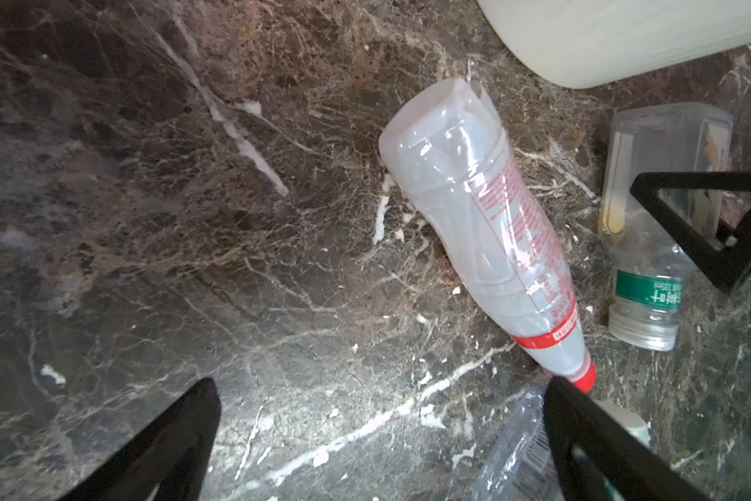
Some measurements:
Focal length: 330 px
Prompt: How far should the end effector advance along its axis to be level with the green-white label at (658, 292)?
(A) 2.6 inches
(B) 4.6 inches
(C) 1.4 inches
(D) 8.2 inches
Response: B

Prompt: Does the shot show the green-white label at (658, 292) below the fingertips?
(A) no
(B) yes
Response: A

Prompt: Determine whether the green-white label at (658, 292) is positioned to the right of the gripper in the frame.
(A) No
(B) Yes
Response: B

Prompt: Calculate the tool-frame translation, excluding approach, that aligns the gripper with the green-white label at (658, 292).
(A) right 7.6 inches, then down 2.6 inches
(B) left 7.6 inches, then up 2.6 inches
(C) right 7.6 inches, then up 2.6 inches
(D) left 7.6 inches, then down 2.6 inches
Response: A

